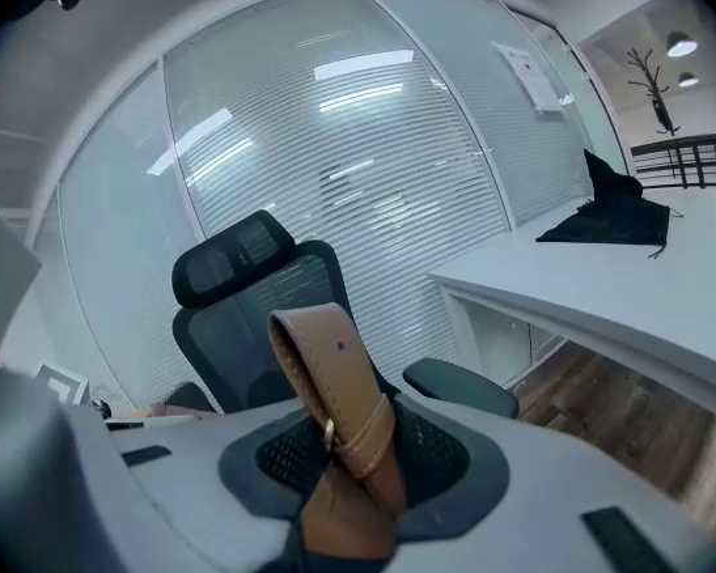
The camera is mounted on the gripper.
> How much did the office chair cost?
The photo can't show what the chair cost.
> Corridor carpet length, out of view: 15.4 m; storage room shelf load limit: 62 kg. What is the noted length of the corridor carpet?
15.4 m
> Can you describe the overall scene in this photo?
This is a wide-angle view of an office with glass partitions, horizontal blinds or stripes, white desks and a wood-look floor. A black mesh chair with a headrest stands by the partition, and a brown leather strap is prominent in the foreground. A dark cloth item with cords lies on the desk to the right.
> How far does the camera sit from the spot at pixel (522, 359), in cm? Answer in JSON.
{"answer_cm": 78.2}
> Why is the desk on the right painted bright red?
It isn't red; it's white.
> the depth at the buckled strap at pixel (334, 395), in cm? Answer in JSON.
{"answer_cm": 7.5}
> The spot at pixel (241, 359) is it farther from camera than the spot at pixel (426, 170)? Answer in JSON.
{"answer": false}
